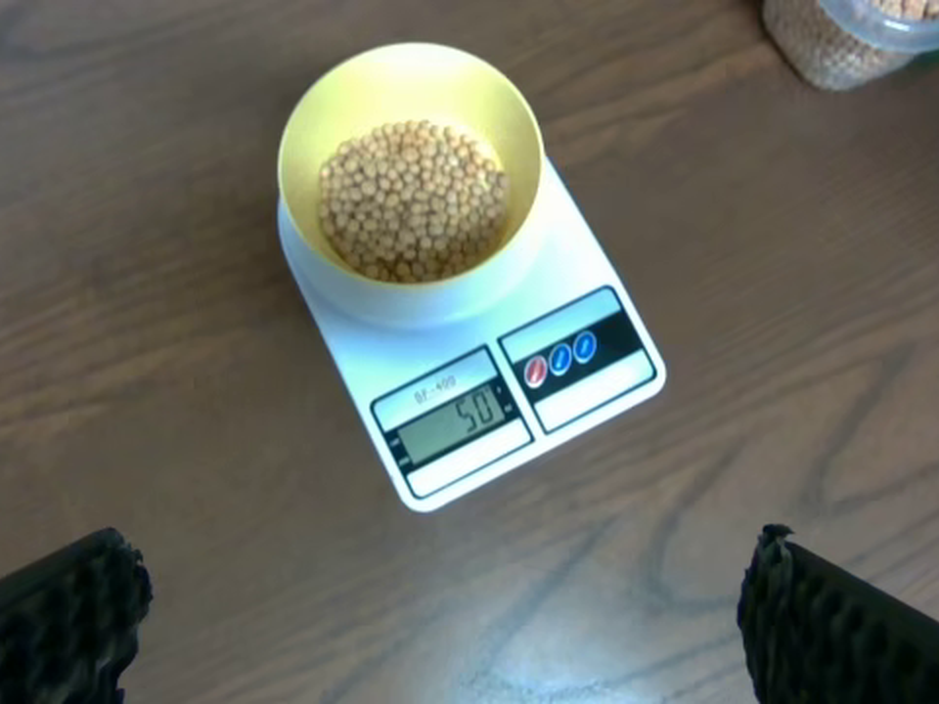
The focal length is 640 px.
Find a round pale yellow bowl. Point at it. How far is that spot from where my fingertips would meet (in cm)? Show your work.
Where the fingertips would meet: pixel (442, 577), depth ≈ 9.5 cm
Round pale yellow bowl: pixel (407, 81), depth ≈ 30.8 cm
Ahead = object depth - fingertip depth = 30.8 - 9.5 = 21.3 cm
Right of the fingertips ≈ -1.9 cm
Down from the fingertips ≈ -16.6 cm
Distance = sqrt(ahead^2 + right^2 + down^2) = sqrt(21.3^2 + (-1.9)^2 + (-16.6)^2) = 27.1 cm
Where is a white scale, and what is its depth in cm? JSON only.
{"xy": [480, 390], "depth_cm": 32.4}
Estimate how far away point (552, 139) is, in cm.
37.7
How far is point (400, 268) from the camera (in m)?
0.31
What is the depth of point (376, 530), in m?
0.33
